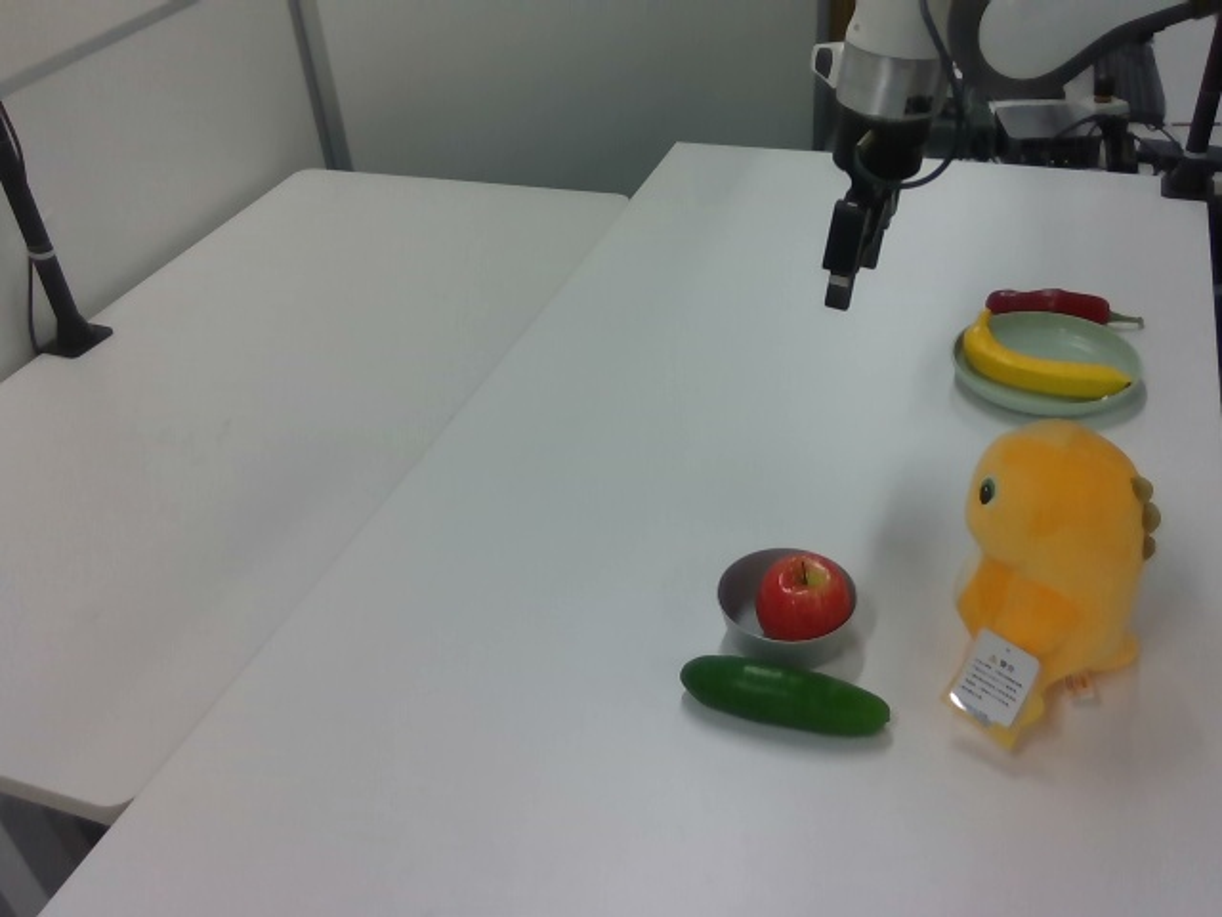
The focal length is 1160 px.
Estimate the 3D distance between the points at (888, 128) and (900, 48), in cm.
7.5
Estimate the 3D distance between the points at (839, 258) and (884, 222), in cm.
10.4
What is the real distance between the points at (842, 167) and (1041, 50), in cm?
21.6
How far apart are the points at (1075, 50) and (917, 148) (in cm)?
18.3
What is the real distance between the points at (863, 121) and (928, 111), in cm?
5.8
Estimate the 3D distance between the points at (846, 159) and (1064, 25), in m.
0.225
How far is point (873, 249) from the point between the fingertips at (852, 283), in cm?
4.7
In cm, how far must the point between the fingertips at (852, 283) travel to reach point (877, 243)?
5.0
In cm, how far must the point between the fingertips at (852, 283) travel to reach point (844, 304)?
5.1
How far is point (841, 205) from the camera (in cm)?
96.5
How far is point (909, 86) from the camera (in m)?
0.917
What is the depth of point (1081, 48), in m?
0.792
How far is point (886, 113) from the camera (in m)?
0.931
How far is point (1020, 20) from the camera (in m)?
0.784
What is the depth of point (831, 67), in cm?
97.9
